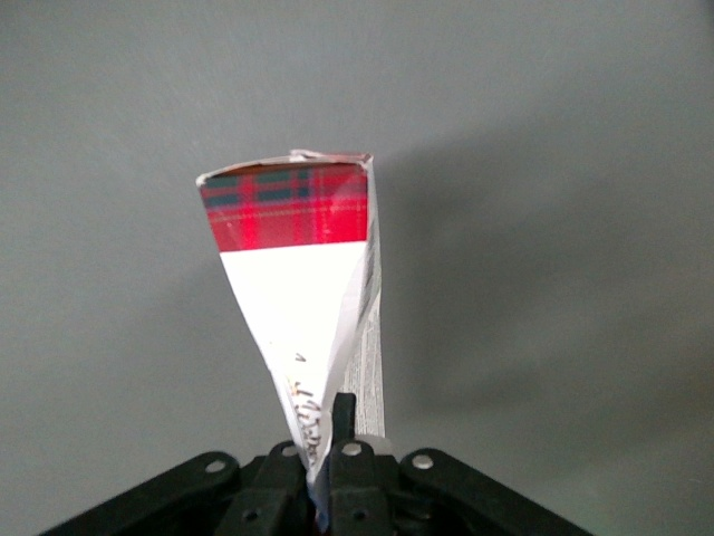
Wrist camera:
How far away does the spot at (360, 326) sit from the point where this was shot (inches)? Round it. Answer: 5 inches
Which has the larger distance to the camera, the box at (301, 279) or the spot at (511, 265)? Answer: the spot at (511, 265)
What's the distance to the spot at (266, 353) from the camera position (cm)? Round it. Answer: 12 centimeters
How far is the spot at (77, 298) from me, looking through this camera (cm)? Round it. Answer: 33 centimeters
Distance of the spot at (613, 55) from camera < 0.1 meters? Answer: nope
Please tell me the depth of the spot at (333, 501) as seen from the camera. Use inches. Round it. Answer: 3 inches
